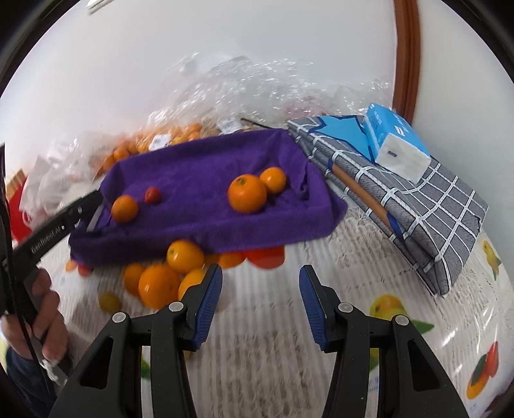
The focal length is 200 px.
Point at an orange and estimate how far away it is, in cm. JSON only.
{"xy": [247, 193], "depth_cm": 20.4}
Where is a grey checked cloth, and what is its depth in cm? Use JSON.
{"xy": [427, 209], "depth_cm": 18.8}
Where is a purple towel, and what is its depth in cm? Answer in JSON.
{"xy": [193, 174], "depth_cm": 29.3}
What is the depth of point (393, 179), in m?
0.216
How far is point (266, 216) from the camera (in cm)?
17.7
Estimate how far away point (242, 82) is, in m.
0.363
